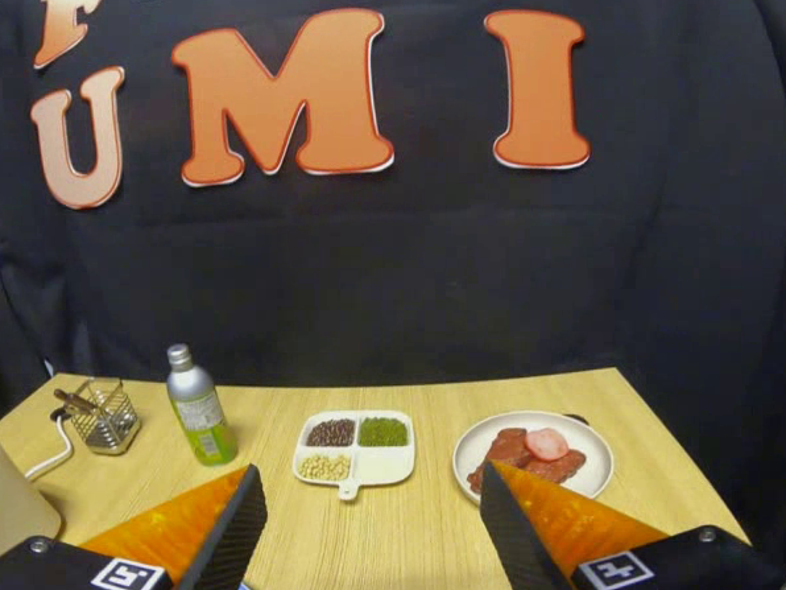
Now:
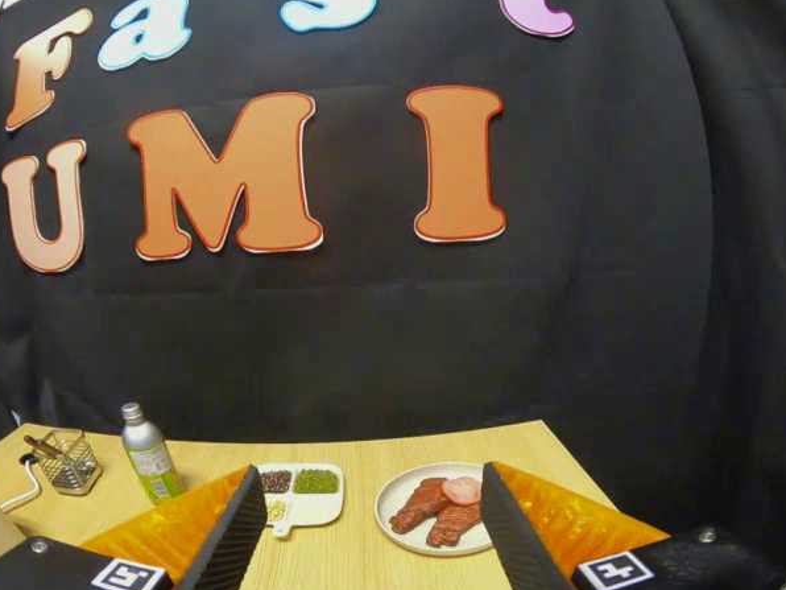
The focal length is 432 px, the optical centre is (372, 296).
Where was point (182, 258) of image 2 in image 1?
[234, 182]
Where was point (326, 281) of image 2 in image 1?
[394, 208]
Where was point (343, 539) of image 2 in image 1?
[416, 500]
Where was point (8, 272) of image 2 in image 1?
[40, 212]
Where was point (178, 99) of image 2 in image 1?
[228, 19]
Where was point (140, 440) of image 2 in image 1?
[187, 388]
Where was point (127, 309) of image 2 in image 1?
[171, 244]
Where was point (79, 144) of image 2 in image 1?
[117, 71]
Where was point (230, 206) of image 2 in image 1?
[288, 125]
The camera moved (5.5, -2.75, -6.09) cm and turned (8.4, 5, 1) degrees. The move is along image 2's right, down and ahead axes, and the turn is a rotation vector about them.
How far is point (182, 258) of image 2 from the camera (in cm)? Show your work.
Same point in image 1: (234, 182)
Lens distortion: too large to triangulate
Depth by eye ≈ 71.9 cm
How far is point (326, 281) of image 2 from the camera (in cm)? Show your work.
Same point in image 1: (394, 208)
Lens distortion: too large to triangulate
Depth by eye ≈ 72.0 cm
